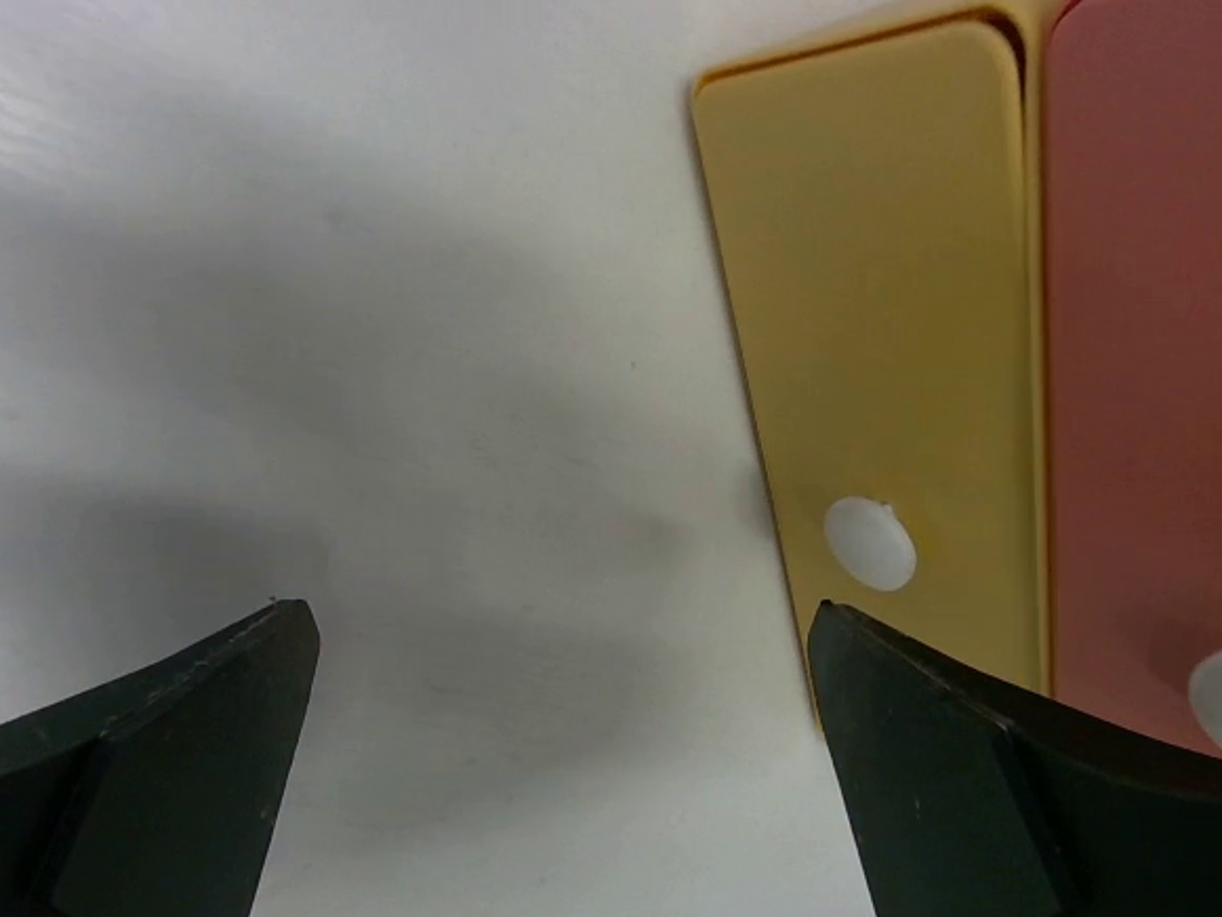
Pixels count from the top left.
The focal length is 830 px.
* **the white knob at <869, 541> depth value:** 6.5 in
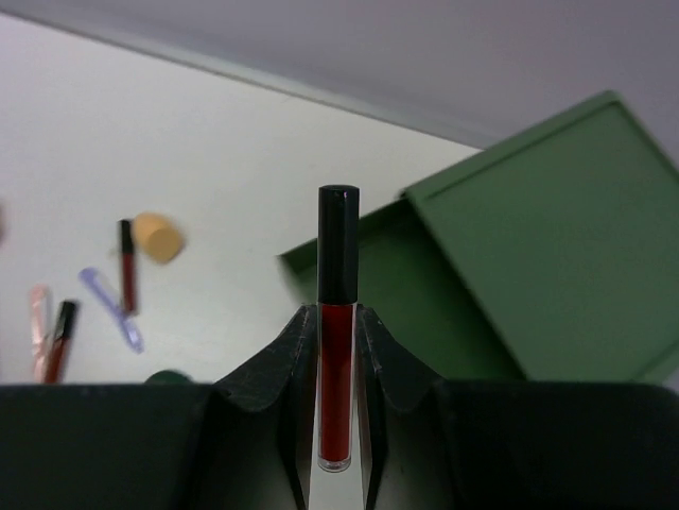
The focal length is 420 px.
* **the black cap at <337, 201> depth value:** 5.1 in
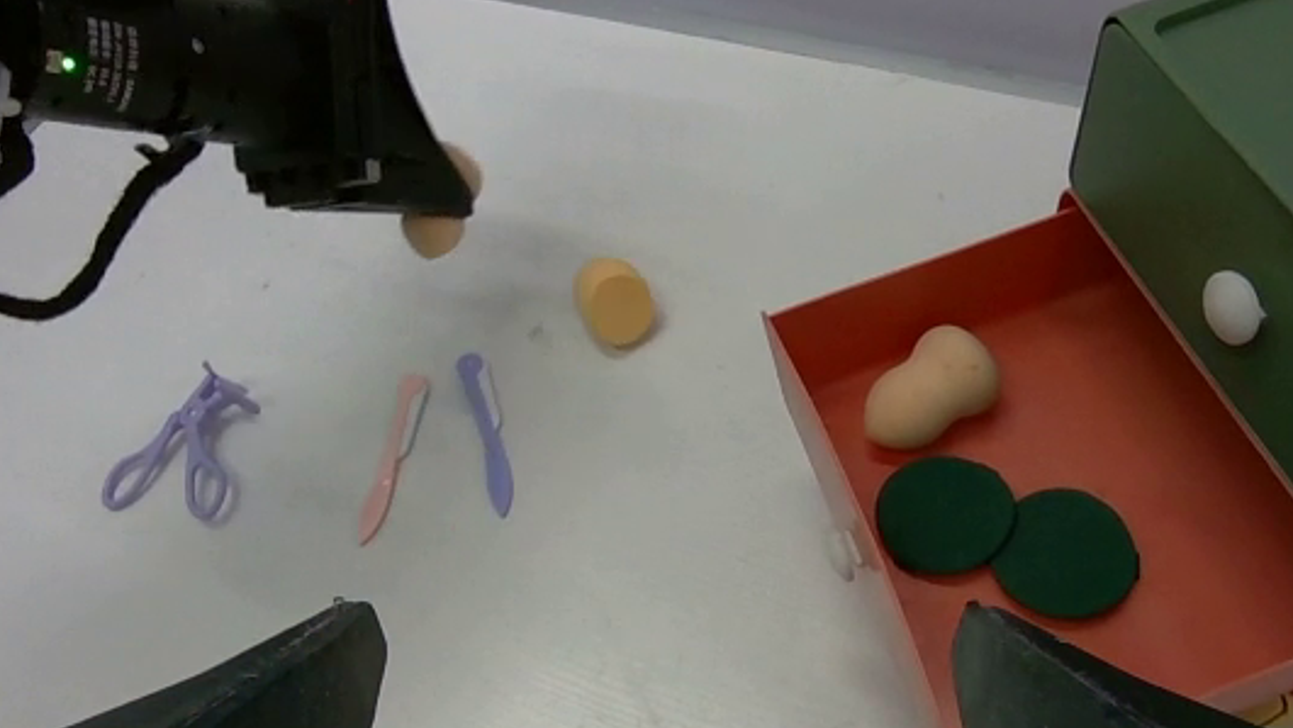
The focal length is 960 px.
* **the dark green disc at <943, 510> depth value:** 14.6 in
